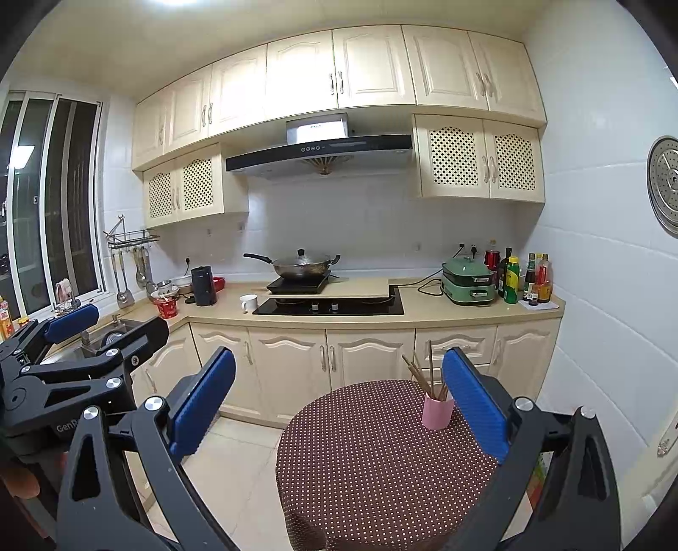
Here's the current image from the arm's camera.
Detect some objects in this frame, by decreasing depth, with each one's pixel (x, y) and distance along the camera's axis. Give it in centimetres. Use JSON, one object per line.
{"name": "black kettle", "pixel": [204, 292], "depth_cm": 141.7}
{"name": "metal wok with lid", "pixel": [301, 266], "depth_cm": 133.0}
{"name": "black induction cooktop", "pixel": [314, 285], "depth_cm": 129.8}
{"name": "white mug", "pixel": [249, 302], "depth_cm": 129.4}
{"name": "black induction cooktop", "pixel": [392, 304], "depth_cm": 127.7}
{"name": "green electric cooker", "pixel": [466, 281], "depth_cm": 114.0}
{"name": "green bottle", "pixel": [511, 284], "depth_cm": 111.2}
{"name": "black range hood", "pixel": [320, 157], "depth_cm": 106.9}
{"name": "pink pen holder", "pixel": [436, 414], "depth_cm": 55.7}

